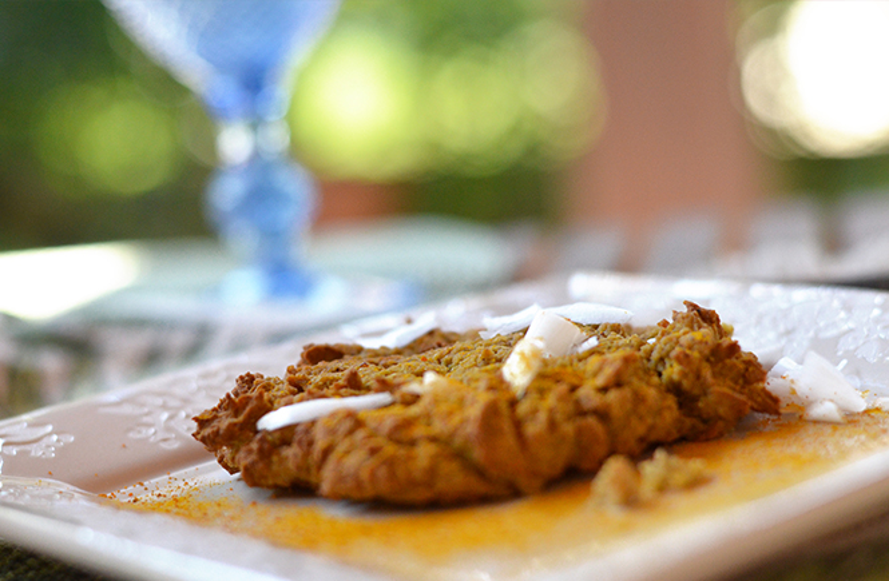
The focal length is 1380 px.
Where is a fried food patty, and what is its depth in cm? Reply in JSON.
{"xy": [487, 410], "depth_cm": 22.9}
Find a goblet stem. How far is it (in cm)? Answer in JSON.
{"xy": [262, 213], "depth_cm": 49.1}
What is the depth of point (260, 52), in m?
0.485
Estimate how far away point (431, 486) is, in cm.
22.7
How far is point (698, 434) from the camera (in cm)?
24.9
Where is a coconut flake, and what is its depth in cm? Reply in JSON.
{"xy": [321, 409], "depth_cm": 24.5}
